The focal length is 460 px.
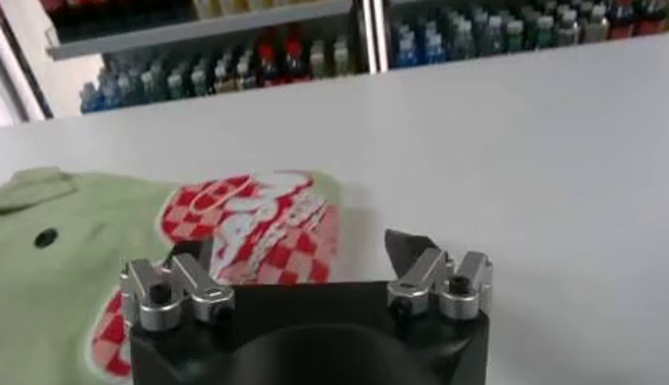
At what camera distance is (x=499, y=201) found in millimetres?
292

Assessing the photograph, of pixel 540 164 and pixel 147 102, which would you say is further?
pixel 147 102

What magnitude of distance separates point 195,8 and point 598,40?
1.107 metres

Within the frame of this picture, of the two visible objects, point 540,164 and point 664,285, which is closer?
point 664,285

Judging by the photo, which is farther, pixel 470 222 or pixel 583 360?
pixel 470 222

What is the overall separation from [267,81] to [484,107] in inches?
39.80

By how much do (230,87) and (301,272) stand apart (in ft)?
3.856

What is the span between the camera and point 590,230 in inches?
10.26

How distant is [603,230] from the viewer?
25.9 centimetres

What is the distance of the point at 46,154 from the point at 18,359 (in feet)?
0.918

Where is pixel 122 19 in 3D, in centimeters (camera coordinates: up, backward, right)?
(49.0, -124.4, -60.4)

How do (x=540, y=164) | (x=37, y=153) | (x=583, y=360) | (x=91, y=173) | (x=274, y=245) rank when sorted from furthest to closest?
1. (x=37, y=153)
2. (x=91, y=173)
3. (x=540, y=164)
4. (x=274, y=245)
5. (x=583, y=360)

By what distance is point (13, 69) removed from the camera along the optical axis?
199.8 centimetres

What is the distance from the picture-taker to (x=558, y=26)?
125.1 centimetres

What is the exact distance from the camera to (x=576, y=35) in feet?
4.054

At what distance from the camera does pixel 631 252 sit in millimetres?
244

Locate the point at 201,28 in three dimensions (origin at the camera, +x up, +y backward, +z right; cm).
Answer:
(44.8, -120.8, -36.5)

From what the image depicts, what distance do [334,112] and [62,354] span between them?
0.291 m

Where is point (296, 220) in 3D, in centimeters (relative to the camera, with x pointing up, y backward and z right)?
(-1.6, -26.1, -2.3)

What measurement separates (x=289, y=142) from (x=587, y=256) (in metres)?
0.239

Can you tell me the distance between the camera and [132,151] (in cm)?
42.2

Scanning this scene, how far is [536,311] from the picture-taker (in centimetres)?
22.1

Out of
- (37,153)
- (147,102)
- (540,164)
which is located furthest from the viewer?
(147,102)
